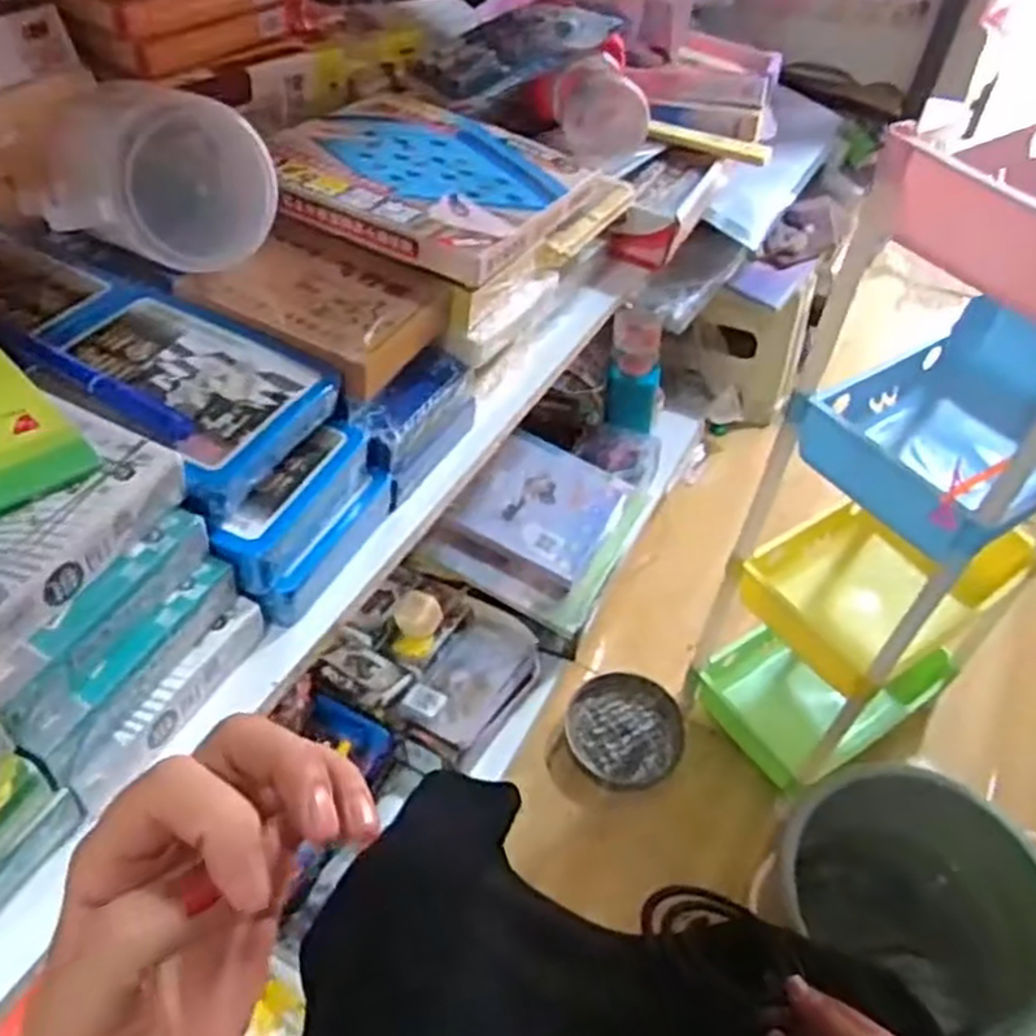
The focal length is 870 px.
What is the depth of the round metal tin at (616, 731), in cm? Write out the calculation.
Edge pixels: (561, 731), (685, 731)
Actual size ~ 15.3 cm
Size in pixels = 685 - 561 = 124 px
Depth = focal length * actual size / size in pixels = 870 * 15.3 / 124 = 107.3 cm
